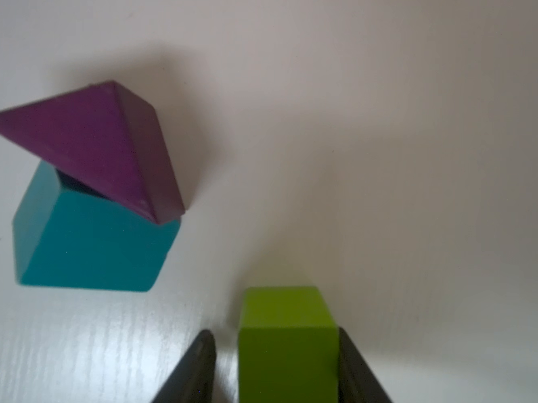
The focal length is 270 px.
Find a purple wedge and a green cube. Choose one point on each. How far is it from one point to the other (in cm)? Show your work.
Purple wedge: pixel (91, 142), depth ~ 7.9 cm
Green cube: pixel (287, 356), depth ~ 7.6 cm
Gap across the image ~ 8.0 cm
Depth gap = 7.9 - 7.6 = 0.3 cm
Total distance = sqrt(gap across the image**2 + depth gap**2) = sqrt(8.0**2 + 0.3**2) = 8.0 cm
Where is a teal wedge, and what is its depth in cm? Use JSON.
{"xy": [91, 247], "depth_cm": 8.5}
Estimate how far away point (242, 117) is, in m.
0.105
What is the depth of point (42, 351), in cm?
10.4
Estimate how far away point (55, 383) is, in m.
0.105
